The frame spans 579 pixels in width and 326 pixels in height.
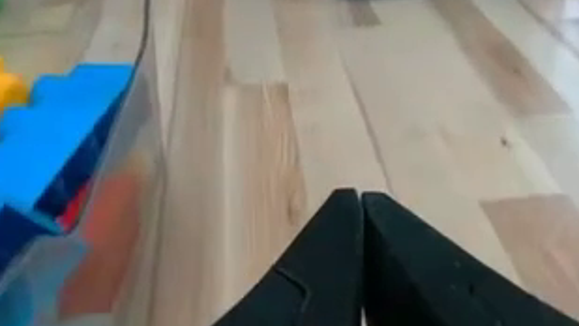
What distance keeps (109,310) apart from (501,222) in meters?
0.19

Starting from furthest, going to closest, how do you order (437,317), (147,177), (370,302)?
(147,177) > (370,302) > (437,317)

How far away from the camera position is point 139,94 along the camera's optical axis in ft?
1.06

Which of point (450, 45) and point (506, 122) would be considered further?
point (450, 45)

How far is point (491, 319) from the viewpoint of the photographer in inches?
2.45

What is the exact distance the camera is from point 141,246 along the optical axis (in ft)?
1.00

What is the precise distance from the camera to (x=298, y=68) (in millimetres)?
447

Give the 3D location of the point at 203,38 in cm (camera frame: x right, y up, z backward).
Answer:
(-7.1, 10.3, -49.6)

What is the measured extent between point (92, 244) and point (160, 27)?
34.4cm

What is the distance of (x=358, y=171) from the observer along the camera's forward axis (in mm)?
344

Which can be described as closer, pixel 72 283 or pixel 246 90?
pixel 72 283

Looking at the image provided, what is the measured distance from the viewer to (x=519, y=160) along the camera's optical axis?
0.34 metres

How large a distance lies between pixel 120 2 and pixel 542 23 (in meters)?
0.38

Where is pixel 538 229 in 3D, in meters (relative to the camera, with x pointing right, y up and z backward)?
(0.123, -0.032, -0.298)

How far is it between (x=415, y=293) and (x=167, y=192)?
0.28 meters

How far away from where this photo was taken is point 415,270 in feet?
0.24

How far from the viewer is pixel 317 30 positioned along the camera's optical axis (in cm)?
49.9

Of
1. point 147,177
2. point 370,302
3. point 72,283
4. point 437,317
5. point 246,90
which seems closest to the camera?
point 437,317

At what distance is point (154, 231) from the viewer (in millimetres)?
313

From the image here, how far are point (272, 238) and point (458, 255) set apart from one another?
0.23m

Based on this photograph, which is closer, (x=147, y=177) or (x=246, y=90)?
(x=147, y=177)

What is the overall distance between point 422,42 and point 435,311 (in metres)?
0.43

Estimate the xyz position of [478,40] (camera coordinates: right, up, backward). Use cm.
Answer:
(15.0, 9.7, -46.9)
